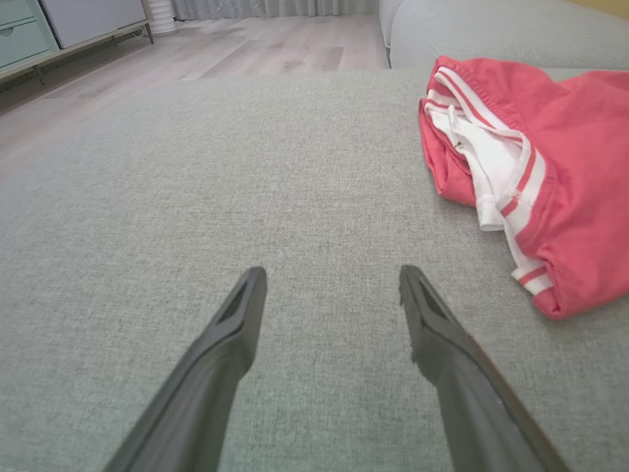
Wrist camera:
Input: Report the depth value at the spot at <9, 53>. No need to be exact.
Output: 61 inches
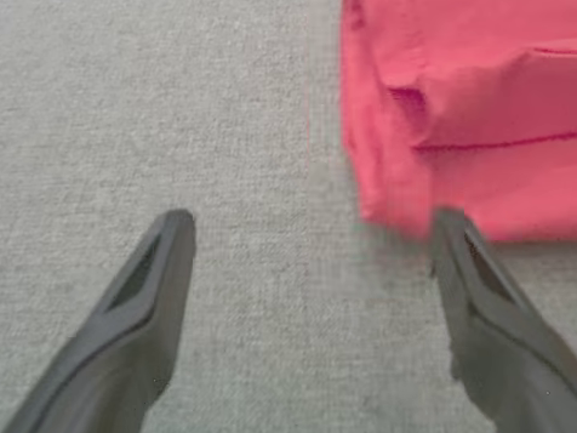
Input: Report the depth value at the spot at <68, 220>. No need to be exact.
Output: 7 inches
